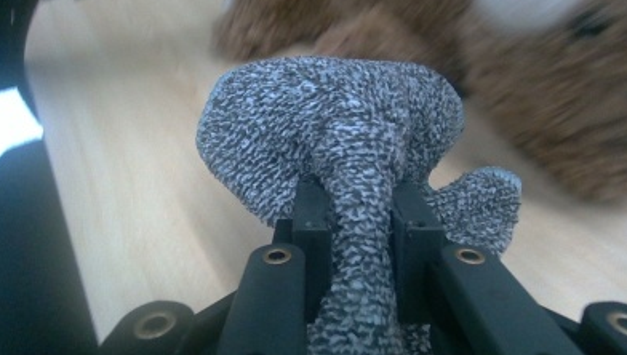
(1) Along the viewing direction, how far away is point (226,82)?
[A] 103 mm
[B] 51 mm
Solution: A
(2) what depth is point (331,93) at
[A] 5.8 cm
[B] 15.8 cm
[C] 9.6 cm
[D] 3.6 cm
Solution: C
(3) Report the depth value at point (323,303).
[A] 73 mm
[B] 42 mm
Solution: A
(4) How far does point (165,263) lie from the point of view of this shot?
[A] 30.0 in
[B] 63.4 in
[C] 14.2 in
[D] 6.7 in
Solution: D
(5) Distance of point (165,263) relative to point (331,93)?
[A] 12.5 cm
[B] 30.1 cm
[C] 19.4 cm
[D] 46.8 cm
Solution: A
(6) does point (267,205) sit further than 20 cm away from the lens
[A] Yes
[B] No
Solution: B
